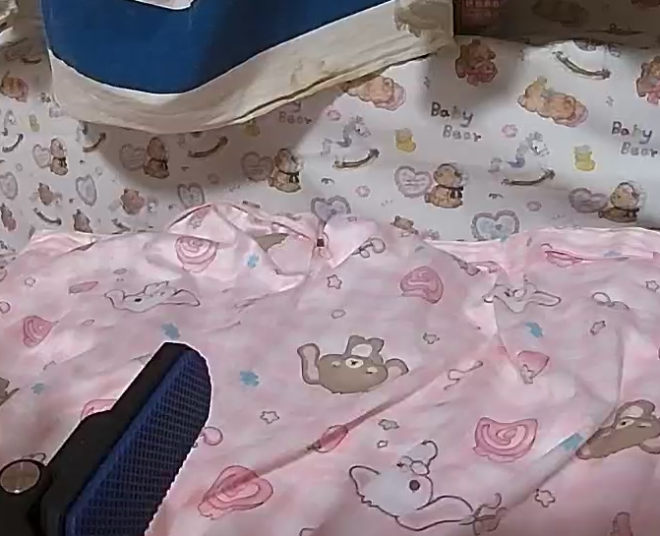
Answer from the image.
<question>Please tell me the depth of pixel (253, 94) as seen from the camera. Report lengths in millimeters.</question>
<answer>417 millimeters</answer>
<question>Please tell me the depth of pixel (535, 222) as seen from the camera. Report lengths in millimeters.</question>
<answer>430 millimeters</answer>
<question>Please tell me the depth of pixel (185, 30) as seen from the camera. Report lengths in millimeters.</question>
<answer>378 millimeters</answer>
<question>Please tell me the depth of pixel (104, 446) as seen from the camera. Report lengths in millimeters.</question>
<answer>84 millimeters</answer>
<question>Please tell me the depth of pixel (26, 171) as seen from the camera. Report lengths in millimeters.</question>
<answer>584 millimeters</answer>
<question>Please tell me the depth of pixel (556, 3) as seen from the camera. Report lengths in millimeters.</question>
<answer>449 millimeters</answer>
